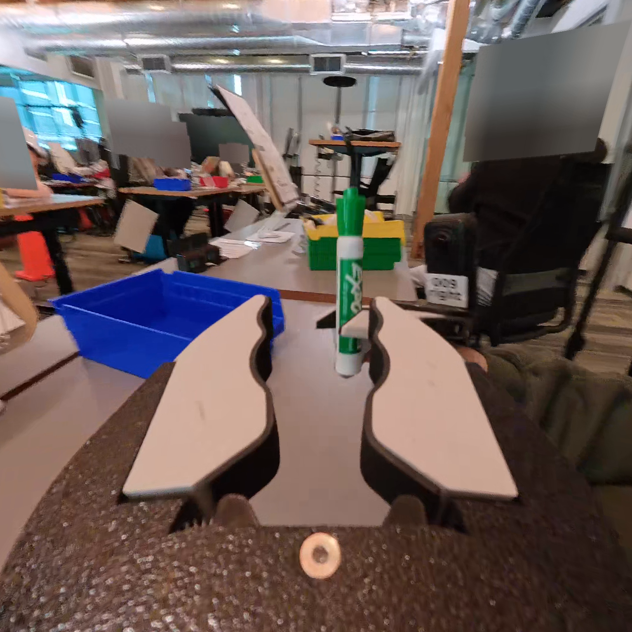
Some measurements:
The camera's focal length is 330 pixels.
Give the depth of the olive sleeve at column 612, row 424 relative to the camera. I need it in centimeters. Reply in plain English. The depth of the olive sleeve at column 612, row 424 is 32 centimeters.
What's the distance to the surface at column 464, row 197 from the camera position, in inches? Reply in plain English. From the viewpoint of this photo, the surface at column 464, row 197 is 54 inches away.
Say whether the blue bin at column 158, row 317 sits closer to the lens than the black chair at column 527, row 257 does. yep
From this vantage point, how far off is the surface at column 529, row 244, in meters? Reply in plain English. From where the picture was taken, the surface at column 529, row 244 is about 1.18 meters away.
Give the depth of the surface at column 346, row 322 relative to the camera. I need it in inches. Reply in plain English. Seen from the camera, the surface at column 346, row 322 lies at a depth of 8 inches.
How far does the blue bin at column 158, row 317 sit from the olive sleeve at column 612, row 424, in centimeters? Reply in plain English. Straight-line distance, the olive sleeve at column 612, row 424 to the blue bin at column 158, row 317: 73 centimeters.
